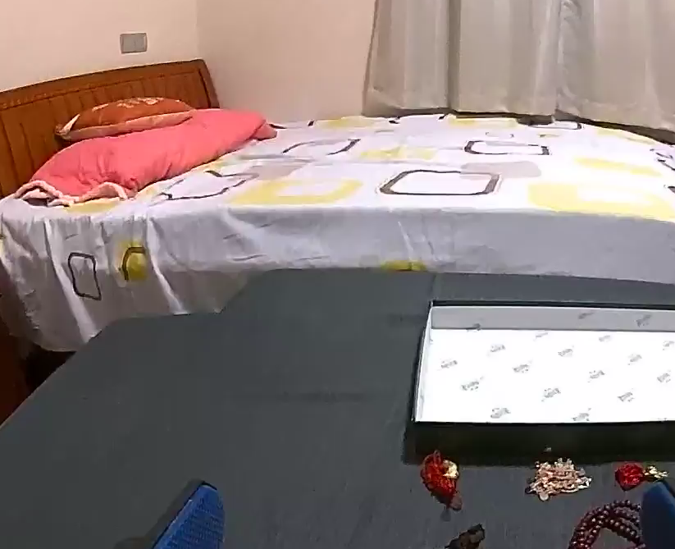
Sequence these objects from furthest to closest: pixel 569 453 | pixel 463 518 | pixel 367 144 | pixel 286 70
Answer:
1. pixel 286 70
2. pixel 367 144
3. pixel 569 453
4. pixel 463 518

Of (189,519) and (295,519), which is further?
(295,519)

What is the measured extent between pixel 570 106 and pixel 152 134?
5.102ft

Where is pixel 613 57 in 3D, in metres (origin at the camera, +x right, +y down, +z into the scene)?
(1.030, -0.904, 1.663)

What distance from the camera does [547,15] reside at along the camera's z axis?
1.69 meters

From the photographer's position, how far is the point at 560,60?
1782mm

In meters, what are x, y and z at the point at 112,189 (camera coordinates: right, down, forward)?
(-0.574, -0.225, 1.186)

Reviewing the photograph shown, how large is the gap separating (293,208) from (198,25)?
6.285ft

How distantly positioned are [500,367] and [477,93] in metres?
1.71

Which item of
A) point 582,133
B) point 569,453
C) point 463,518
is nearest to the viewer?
point 463,518

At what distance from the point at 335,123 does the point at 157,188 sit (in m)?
1.07

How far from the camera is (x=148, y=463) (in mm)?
403

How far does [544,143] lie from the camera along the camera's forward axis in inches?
55.38

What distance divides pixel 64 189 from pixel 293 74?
51.62 inches

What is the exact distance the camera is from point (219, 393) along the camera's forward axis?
1.602 ft

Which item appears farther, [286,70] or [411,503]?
[286,70]

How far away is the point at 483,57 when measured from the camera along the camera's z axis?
1.85 meters

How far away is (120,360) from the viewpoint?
1.889 feet

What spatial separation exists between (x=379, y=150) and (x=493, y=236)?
0.67 meters

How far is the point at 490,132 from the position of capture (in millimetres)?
1589

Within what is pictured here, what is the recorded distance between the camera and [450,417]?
0.41 m

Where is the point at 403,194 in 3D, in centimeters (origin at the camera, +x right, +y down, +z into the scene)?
(11.4, -14.3, 88.4)

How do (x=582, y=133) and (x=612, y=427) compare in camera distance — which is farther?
(x=582, y=133)
